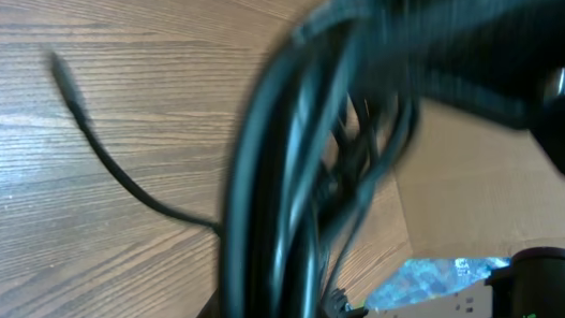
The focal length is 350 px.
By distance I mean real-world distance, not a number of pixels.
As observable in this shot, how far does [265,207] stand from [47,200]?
0.38m

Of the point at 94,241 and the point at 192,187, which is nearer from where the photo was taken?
the point at 94,241

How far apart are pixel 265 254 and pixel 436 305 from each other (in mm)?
369

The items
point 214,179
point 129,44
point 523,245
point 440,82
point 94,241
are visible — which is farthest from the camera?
point 523,245

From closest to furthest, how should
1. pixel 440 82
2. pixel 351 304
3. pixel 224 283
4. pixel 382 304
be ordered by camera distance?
pixel 224 283 → pixel 440 82 → pixel 351 304 → pixel 382 304

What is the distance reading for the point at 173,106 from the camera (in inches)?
19.65

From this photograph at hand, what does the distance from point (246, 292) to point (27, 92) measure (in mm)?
412

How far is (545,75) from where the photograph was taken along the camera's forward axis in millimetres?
99

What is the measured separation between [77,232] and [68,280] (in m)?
0.05

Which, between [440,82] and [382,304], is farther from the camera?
[382,304]

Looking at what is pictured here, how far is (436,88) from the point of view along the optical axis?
0.320 ft

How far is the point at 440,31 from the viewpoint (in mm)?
77

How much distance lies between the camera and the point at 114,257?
394mm

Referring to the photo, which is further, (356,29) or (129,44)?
(129,44)

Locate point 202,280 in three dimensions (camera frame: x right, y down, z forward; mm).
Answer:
(-112, 169, 475)

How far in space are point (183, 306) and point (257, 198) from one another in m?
0.44

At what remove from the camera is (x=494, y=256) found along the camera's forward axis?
87.9cm

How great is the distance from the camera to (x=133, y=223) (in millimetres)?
419

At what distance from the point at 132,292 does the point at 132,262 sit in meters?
0.04

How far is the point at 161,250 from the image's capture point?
44.0 cm

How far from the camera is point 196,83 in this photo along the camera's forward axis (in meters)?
0.54

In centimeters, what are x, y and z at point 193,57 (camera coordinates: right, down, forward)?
(-14.1, -16.0, 54.9)

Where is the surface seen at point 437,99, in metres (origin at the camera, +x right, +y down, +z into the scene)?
(0.044, -0.017, 0.101)
